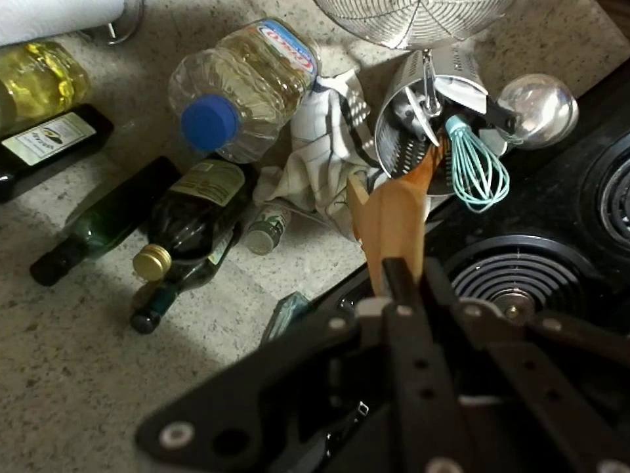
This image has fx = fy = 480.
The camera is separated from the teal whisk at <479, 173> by 45 cm.
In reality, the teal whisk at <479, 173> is 4 cm wide.
